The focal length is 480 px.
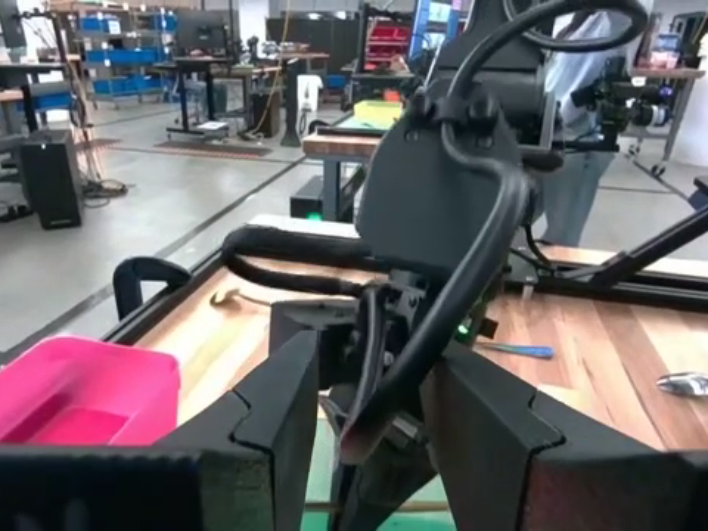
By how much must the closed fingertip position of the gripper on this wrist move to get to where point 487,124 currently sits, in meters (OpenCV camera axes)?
(0.044, -0.072, 0.068)

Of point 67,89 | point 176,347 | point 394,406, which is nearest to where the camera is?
point 394,406

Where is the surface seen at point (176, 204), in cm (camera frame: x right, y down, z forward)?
(-138.6, -47.6, 365.8)

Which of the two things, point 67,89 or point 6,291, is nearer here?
point 6,291

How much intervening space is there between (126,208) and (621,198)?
3.755 meters

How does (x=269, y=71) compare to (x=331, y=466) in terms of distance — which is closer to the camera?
(x=331, y=466)

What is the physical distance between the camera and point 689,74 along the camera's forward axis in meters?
4.079

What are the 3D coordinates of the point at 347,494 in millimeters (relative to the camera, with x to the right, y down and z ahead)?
(-4, 127, 264)

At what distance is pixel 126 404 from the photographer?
1.291ft

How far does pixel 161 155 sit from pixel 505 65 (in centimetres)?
528.3

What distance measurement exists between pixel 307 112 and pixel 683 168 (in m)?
3.837

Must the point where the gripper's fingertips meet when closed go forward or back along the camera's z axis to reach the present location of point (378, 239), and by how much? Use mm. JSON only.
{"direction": "forward", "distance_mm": 75}

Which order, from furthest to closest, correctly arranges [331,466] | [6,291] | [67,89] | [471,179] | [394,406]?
[67,89] > [6,291] > [331,466] > [471,179] > [394,406]

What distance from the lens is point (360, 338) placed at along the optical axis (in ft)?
0.706

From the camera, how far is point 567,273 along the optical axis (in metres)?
0.638

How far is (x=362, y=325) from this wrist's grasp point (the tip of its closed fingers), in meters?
0.106

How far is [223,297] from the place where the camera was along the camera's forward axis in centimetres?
59.0

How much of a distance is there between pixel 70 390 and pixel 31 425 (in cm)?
3.8

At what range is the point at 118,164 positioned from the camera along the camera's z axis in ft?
15.168

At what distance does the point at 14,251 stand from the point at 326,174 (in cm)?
220.6

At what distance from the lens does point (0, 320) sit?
2.084 m

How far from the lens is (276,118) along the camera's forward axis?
571.7 centimetres

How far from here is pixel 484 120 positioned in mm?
177

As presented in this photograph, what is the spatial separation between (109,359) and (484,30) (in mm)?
366

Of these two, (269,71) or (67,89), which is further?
(269,71)

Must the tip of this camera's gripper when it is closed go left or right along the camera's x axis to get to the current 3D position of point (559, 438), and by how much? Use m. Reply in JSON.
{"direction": "right", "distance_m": 0.021}

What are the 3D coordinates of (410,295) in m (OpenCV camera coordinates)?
(0.026, 0.014, 0.223)
